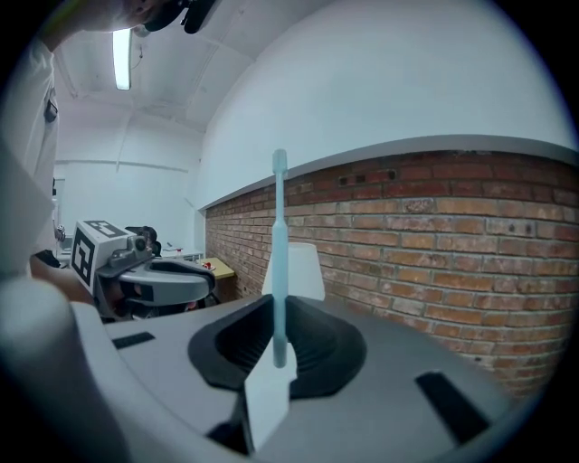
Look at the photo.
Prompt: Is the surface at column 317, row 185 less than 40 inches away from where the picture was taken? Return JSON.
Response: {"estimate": true}

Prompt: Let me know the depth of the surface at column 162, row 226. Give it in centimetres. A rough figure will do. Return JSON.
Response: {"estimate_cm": 165}

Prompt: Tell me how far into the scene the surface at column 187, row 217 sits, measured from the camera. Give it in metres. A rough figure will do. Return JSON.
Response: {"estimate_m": 1.93}

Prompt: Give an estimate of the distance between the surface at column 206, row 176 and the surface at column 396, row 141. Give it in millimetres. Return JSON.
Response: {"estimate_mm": 1920}

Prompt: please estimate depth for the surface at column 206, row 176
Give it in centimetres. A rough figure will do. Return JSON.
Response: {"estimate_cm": 157}

